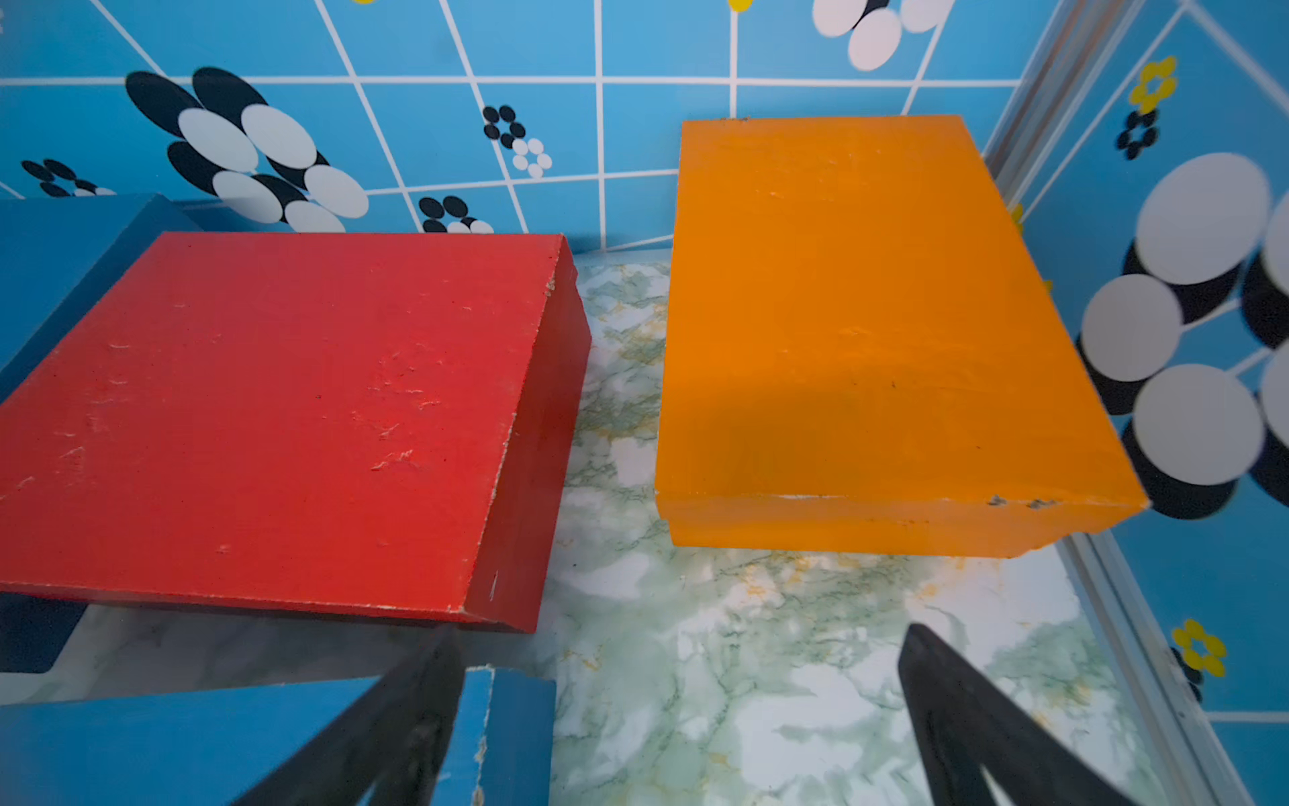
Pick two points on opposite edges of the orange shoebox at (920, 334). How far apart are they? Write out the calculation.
Actual size ≈ 24.4 cm
Opposite edges: (668, 327), (1069, 339)
Size in pixels = √((1069 − 668)² + (339 − 327)²) = 401 px
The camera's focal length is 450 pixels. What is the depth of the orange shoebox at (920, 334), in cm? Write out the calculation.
Distance = focal length × actual size ÷ size in pixels = 450 × 24.4 ÷ 401 = 27.4 cm
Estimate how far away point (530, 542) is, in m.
0.29
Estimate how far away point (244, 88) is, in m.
0.38
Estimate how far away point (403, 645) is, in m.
0.31
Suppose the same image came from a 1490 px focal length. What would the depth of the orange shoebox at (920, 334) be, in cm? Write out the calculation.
Distance = focal length × actual size ÷ size in pixels = 1490 × 24.4 ÷ 401 = 90.7 cm
